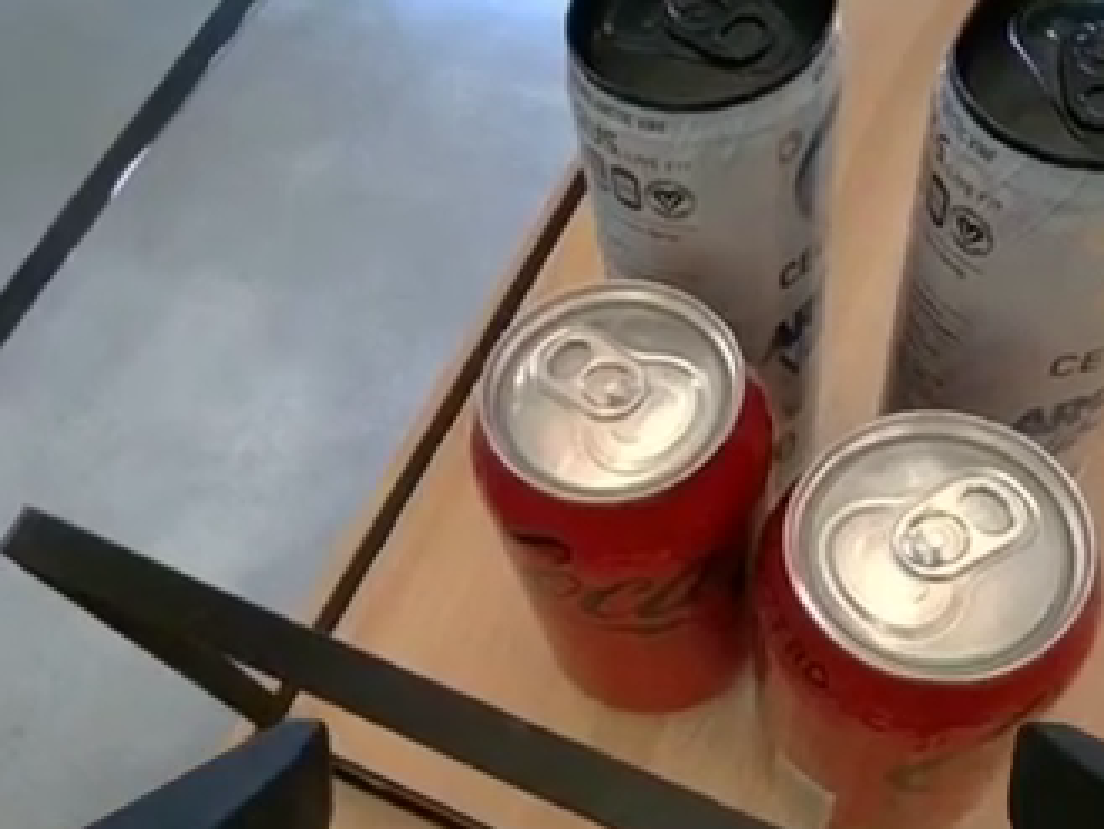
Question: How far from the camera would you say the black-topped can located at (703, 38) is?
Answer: 21.6 centimeters

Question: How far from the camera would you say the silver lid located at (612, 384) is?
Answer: 22.4 centimeters

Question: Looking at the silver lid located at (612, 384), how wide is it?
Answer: 5.4 centimeters

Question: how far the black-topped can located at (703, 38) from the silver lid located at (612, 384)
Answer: 7.1 centimeters

